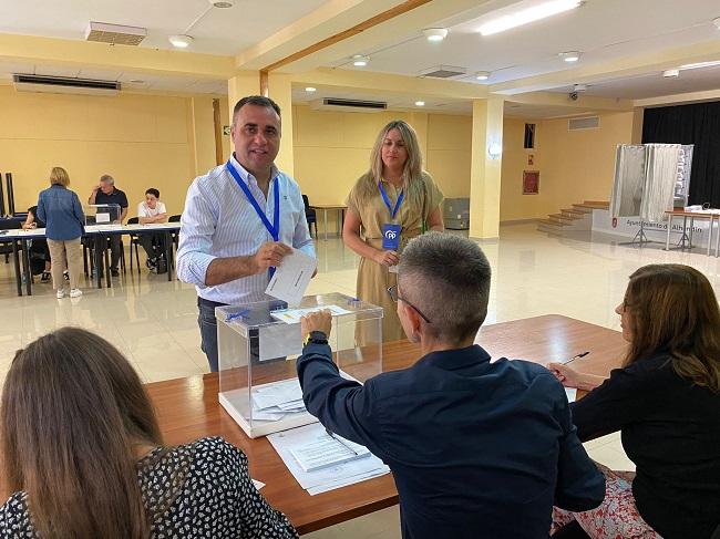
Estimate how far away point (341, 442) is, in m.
1.490
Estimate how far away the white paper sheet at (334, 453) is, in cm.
143.1
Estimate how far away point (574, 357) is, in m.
2.166
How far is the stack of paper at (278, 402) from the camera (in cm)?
163.4
